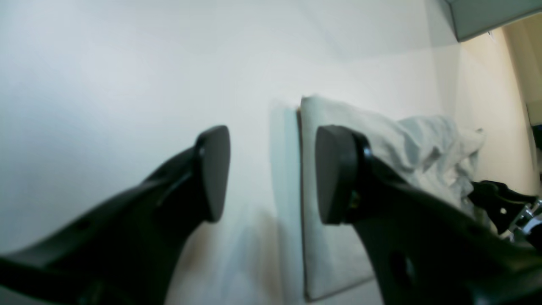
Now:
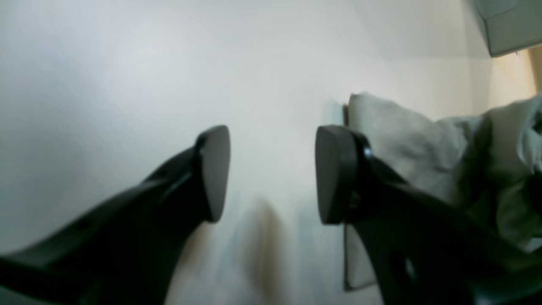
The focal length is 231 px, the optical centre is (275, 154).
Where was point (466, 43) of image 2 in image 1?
[431, 30]
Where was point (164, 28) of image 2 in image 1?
[78, 55]
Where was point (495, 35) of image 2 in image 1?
[461, 18]
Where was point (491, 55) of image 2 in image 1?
[458, 40]
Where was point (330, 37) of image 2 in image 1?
[279, 42]
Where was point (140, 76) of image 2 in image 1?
[53, 112]
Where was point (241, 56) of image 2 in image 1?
[175, 75]
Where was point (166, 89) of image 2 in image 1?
[85, 123]
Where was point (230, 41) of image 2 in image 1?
[160, 60]
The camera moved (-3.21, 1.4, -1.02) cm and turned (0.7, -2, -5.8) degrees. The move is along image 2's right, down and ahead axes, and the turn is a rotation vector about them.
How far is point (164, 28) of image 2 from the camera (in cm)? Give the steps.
Same point in image 1: (78, 55)
Lens distortion: small
With the camera's turn undone = (78, 55) rotated by (-0.7, 2, 5.8) degrees = (103, 43)
Shift in x = 103 − 164 = -61 px
Pixels from centre = 103 − 275 = -172 px
Depth = (focal length × move right − pixels from centre × move ahead) / shift = (231 × (-3.21) − (-172) × (-1.02)) / (-61) = (-741.51 − 175.44) / (-61) = -916.95 / (-61) = 15.0 cm
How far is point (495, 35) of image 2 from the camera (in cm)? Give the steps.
Same point in image 1: (461, 18)
Lens distortion: small
With the camera's turn undone = (461, 18) rotated by (-0.7, 2, 5.8) degrees = (486, 38)
Shift in x = 486 − 495 = -9 px, too small to triangulate
Depth ≈ 53.1 cm
